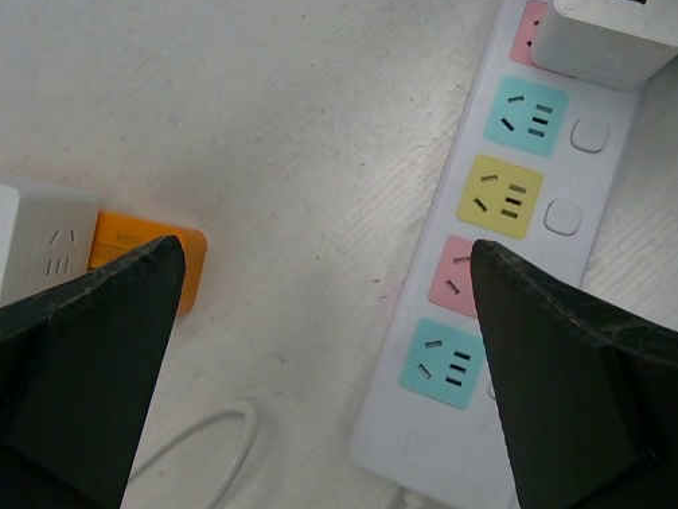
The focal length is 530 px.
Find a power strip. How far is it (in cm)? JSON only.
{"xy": [540, 140], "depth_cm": 25.5}
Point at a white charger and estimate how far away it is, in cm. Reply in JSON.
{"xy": [624, 12], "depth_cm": 20.2}
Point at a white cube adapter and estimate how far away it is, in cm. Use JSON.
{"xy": [6, 240], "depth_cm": 21.9}
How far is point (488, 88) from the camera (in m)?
0.26
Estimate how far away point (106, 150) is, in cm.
31.7
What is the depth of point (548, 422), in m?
0.09
